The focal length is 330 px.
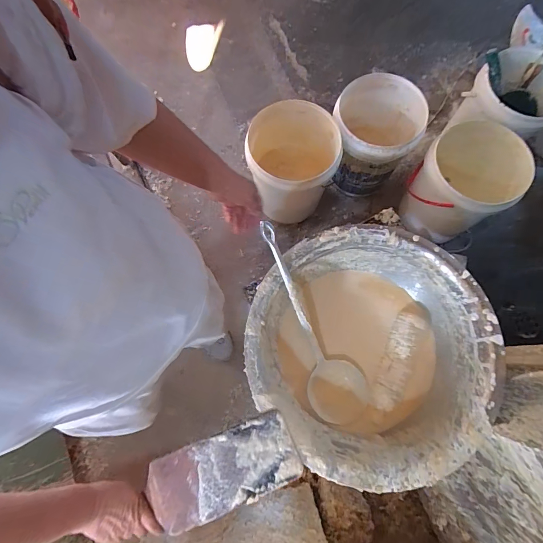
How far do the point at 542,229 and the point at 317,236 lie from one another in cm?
139.3

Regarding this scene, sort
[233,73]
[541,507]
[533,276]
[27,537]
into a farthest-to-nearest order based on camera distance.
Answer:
[233,73] → [533,276] → [541,507] → [27,537]

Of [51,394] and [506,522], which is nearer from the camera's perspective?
[51,394]

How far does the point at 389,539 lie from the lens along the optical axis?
1131 millimetres

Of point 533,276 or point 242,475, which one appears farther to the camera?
point 533,276

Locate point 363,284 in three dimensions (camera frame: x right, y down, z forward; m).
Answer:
(0.208, 0.029, 0.749)

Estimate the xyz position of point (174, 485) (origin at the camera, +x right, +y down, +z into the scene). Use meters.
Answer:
(-0.151, 0.334, 0.517)

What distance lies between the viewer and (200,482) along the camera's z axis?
0.506 metres

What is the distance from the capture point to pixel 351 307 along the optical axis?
77.6cm

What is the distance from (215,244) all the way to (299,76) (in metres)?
0.886

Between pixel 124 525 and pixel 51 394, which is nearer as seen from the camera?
pixel 51 394

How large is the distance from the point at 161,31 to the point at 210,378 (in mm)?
1696

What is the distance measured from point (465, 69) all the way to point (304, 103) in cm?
104.3

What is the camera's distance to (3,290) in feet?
0.644

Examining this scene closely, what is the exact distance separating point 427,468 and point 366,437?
0.415 feet

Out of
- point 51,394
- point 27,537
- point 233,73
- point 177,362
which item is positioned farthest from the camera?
point 233,73

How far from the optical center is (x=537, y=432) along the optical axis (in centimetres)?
47.7

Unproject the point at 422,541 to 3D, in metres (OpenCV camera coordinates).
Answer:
(0.513, 0.915, 1.119)

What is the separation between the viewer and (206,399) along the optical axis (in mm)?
1221

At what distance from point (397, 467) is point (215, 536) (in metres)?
0.711

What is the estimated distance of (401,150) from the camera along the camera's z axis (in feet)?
3.628

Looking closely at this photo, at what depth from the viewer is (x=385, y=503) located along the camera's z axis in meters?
1.134

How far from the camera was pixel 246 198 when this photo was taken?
598mm
